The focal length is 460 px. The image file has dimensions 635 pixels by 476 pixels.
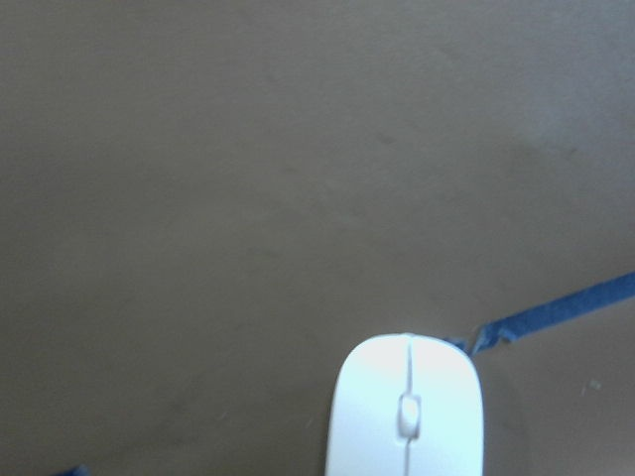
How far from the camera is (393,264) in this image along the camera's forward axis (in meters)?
0.19

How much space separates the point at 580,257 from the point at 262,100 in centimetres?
14.7

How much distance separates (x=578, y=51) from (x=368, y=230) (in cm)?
11.5

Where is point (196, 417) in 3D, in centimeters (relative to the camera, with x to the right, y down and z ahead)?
(-5.0, 7.4, 19.2)

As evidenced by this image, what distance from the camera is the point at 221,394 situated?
0.631ft

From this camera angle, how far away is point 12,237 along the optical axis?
194 millimetres

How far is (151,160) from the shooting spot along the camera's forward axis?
19.4cm

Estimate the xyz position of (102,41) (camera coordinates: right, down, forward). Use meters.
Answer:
(-0.091, -0.084, 0.194)

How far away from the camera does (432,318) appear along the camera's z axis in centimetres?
19.1

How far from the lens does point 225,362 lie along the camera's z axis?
0.631 feet

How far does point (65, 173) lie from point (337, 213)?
11.6 centimetres

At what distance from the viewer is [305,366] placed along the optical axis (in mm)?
192

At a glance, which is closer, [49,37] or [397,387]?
[397,387]

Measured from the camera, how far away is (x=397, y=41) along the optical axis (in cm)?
19.2

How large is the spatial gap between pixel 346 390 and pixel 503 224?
93 mm

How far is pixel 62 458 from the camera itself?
193 millimetres

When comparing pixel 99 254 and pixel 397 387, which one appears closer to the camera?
pixel 397 387

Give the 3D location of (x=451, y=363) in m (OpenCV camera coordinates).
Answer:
(0.051, 0.046, 0.174)

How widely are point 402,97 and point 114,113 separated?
12.1 centimetres

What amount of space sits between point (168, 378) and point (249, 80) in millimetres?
129
